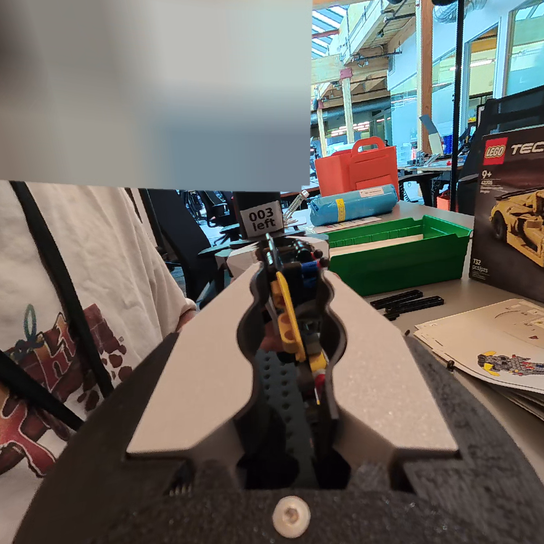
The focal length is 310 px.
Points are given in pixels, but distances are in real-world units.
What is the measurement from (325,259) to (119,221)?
11.42 inches

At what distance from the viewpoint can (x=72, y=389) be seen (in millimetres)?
245

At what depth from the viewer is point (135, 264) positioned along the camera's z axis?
1.223ft

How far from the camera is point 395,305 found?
0.547 m

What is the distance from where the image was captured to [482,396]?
31.6 cm

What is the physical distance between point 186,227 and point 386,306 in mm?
1225

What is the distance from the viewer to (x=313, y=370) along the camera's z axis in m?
0.135

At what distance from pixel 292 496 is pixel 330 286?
79 millimetres

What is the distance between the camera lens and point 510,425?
0.901 feet

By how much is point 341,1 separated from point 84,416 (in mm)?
5953

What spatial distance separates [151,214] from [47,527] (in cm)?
87.5

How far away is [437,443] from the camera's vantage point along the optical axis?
0.190ft

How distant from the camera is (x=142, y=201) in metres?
0.796

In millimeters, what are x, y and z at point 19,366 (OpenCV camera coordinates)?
(-166, 64, 213)

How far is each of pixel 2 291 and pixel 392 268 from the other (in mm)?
570

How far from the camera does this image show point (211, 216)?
13.890ft

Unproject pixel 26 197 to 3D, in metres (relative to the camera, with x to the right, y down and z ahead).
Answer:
(-0.179, -0.052, 0.252)

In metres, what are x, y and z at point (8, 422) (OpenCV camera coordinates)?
(-0.157, 0.092, 0.190)
